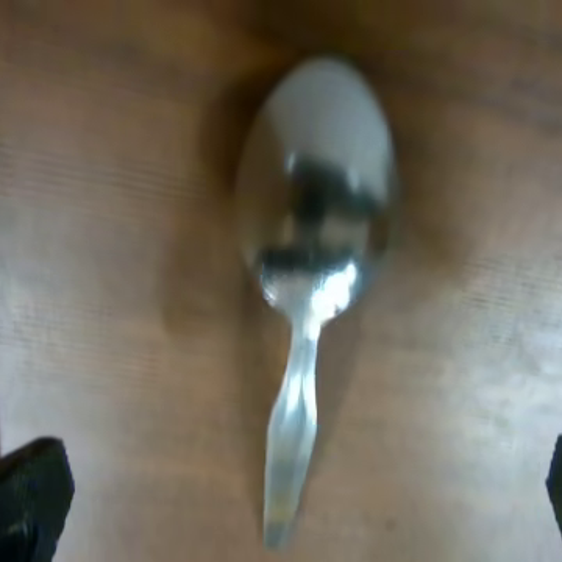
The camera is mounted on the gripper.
| tool tip to the polished metal spoon at pixel (313,281) along axis | 0.6 cm |
| in-plane offset from the gripper's centerline to the polished metal spoon at pixel (313,281) | 0.1 cm to the right and 3.5 cm up |
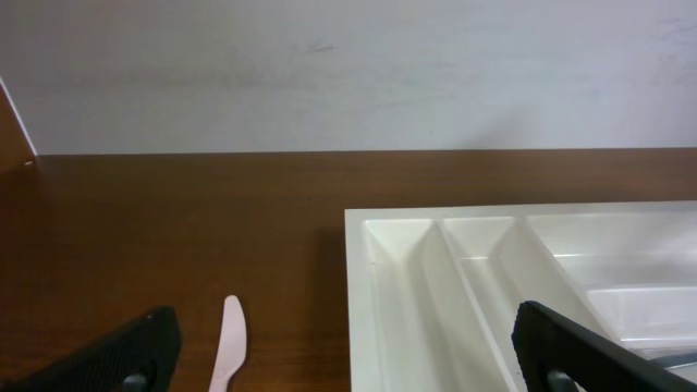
| tool tip to the white plastic knife along axis | 13.4 cm |
| in-plane offset from the gripper's centerline to the white plastic knife | 9.7 cm to the left and 16.1 cm down |
